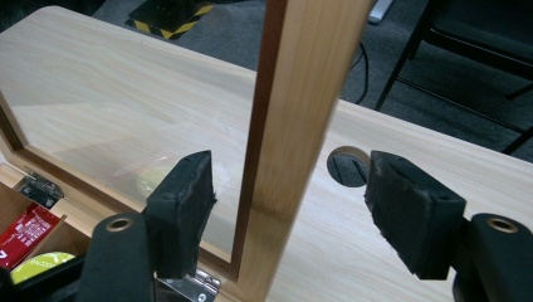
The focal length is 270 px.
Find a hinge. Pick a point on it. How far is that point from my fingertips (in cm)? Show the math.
Where the fingertips would meet: at (287, 166), depth ≈ 11.2 cm
Hinge: at (39, 189), depth ≈ 20.4 cm
Ahead = object depth − fingertip depth = 20.4 − 11.2 = 9.2 cm
Right of the fingertips ≈ -17.9 cm
Down from the fingertips ≈ 2.3 cm
Distance = √(ahead² + right² + down²) = √(9.2² + (-17.9)² + 2.3²) = 20.3 cm
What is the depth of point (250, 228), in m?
0.118
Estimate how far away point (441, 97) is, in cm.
110.4
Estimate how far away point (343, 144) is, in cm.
30.7
